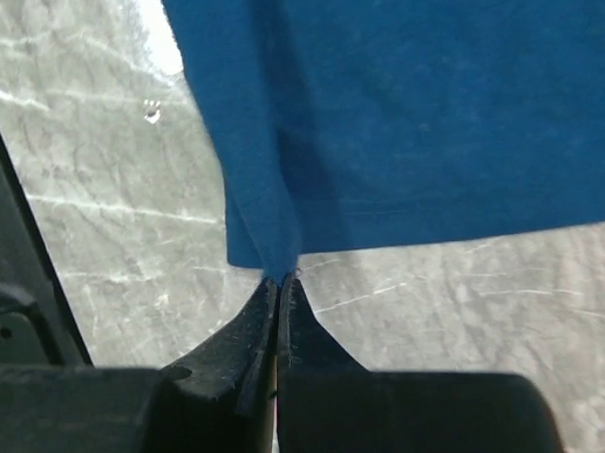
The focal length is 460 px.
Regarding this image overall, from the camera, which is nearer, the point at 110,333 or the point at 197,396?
the point at 197,396

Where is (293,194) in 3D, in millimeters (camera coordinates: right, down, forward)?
(-4, -15, 216)

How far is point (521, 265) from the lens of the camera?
0.224 meters

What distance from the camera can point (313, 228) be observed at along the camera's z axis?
219mm

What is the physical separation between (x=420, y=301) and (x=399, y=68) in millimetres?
111

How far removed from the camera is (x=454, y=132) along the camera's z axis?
20.8 centimetres

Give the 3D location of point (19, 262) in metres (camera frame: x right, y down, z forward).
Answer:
(-0.141, 0.018, 0.225)

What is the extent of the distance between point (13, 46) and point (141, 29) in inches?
2.33

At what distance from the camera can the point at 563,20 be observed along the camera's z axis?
19.7cm

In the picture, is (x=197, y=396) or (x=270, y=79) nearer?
(x=197, y=396)

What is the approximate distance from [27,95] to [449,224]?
0.205 metres

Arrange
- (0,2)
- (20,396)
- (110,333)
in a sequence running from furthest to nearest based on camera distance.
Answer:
(110,333)
(0,2)
(20,396)

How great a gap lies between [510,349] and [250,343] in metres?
0.188

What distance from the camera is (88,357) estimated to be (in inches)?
9.37

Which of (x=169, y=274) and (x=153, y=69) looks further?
(x=169, y=274)

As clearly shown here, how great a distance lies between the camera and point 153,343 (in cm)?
23.6

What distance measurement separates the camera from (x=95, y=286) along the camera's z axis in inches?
9.03

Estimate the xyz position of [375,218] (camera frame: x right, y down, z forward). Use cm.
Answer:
(3.4, -0.4, 21.8)

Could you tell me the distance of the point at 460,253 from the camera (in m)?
0.223

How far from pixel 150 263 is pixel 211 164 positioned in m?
0.059

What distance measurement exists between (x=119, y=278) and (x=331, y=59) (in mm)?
146

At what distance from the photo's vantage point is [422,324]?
0.759ft

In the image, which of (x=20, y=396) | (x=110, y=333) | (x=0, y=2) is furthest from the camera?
(x=110, y=333)
